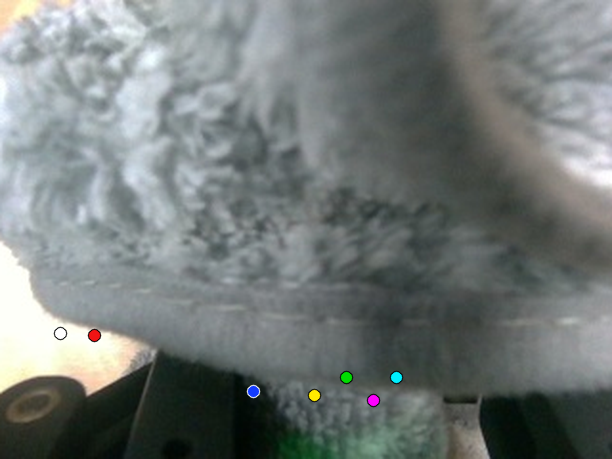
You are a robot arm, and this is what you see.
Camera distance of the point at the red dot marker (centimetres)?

That's 11.4 cm.

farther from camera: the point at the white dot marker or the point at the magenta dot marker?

The point at the white dot marker sits farther back.

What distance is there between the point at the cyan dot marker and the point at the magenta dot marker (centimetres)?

0.7 cm or so.

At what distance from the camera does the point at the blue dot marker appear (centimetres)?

6.6 cm or so.

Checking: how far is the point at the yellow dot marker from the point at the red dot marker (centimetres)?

Straight line: 7.8 cm.

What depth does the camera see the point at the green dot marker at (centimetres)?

I'd estimate 6.0 cm.

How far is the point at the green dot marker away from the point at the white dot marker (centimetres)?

The distance is about 9.6 cm.

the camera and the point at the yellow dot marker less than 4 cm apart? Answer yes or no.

no

